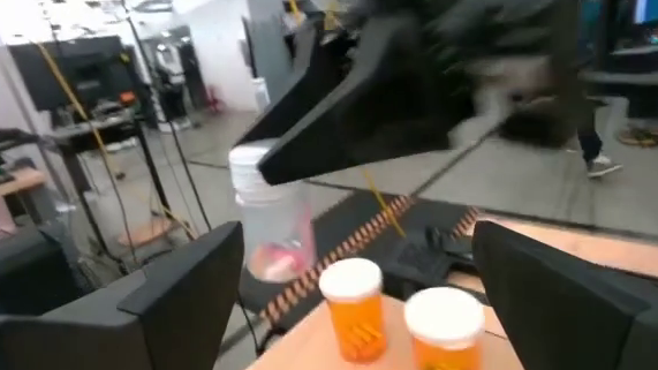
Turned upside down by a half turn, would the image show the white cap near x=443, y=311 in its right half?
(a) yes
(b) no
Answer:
(b) no
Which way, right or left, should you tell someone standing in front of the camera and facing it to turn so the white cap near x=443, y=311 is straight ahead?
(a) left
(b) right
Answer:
(a) left
